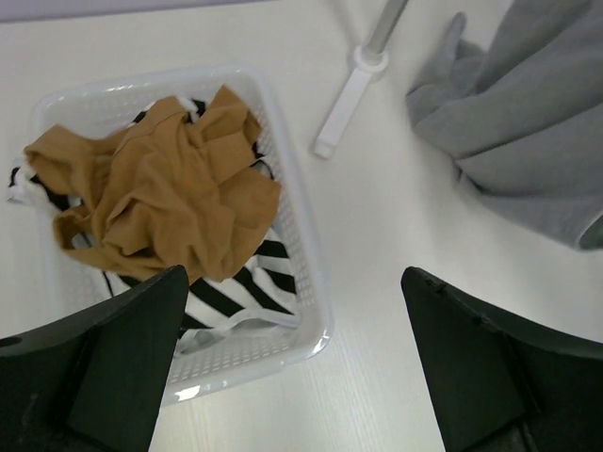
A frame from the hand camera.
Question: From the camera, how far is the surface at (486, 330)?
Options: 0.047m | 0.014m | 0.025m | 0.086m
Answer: 0.086m

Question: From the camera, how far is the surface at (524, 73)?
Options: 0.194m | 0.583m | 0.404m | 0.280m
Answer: 0.404m

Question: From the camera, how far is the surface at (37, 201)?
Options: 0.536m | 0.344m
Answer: 0.344m

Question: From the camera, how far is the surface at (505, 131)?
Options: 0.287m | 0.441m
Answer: 0.441m

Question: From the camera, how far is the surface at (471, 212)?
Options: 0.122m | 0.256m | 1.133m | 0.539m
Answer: 0.539m

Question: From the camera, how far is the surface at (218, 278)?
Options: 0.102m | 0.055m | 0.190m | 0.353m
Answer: 0.353m

